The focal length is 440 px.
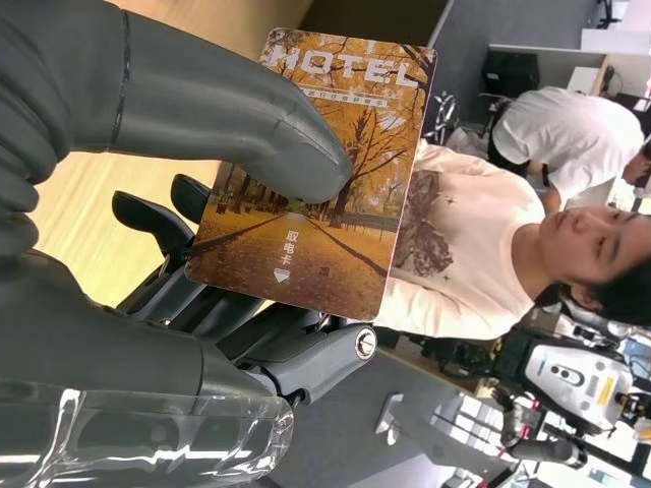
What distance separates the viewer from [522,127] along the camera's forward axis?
205.3 centimetres

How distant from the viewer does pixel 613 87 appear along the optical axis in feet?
8.71

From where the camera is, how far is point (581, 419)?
1.77 m

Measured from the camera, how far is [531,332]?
1.97 m

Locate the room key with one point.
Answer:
(370, 168)

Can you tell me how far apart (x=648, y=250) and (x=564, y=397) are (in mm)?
1412

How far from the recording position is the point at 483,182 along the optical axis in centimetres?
86.4

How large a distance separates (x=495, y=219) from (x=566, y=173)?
150.5 centimetres

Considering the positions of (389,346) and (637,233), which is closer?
(637,233)

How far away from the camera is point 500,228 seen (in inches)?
32.23

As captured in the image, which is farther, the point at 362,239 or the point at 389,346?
the point at 389,346

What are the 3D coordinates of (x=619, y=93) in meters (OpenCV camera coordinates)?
(1.841, -0.944, 2.670)

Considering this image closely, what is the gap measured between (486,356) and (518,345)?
0.15 m

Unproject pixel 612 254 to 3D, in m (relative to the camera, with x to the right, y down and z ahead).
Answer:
(0.453, 0.017, 0.672)

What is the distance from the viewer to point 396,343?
2357 mm

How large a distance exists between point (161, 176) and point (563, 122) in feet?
6.58

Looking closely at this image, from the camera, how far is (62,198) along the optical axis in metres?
0.39

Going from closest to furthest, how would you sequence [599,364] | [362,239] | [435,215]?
[362,239], [435,215], [599,364]
